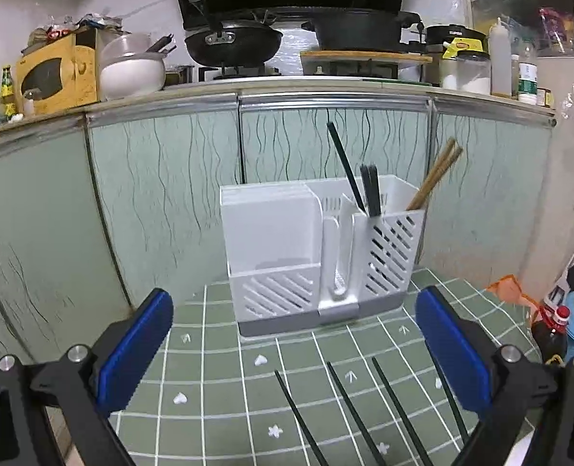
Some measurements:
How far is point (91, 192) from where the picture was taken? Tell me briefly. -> Close to 28.2 inches.
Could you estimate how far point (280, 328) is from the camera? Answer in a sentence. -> That's 14.4 inches.
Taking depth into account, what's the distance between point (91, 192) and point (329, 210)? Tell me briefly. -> Around 27.8 inches.
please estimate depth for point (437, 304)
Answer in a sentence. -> Point (437, 304) sits about 3.7 inches away.
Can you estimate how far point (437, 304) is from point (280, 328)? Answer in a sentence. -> My estimate is 11.7 inches.
